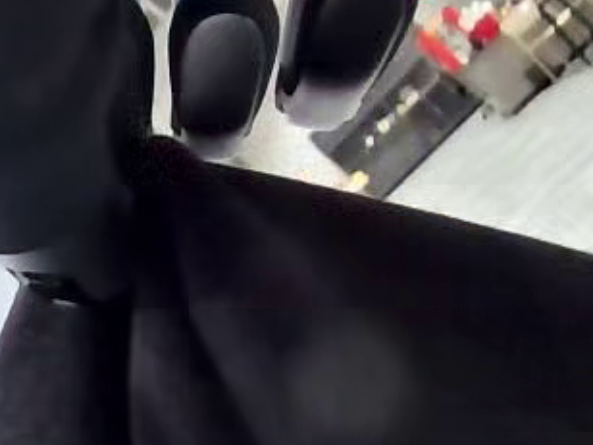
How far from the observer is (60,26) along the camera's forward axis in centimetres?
5.4

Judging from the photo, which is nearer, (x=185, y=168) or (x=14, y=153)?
(x=14, y=153)

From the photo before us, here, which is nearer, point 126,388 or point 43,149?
point 43,149

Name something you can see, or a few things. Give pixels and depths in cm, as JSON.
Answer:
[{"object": "black cloth", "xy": [439, 365], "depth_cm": 9.2}]

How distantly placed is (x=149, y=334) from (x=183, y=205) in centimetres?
2.3

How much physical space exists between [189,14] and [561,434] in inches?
3.19

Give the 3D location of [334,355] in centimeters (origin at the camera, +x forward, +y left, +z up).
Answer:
(9.3, -0.5, -2.0)

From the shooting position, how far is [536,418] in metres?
0.09

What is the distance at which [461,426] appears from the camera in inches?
3.50

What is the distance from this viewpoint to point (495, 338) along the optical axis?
0.307 feet

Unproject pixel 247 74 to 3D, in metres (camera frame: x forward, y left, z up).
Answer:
(0.105, 0.009, 0.027)

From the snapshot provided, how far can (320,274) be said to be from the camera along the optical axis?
97 mm

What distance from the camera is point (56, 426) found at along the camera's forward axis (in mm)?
95

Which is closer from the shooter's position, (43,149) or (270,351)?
(43,149)

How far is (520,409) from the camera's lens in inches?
3.53

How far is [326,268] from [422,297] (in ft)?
0.05

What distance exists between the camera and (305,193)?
10.6 centimetres

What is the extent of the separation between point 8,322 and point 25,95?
58 millimetres
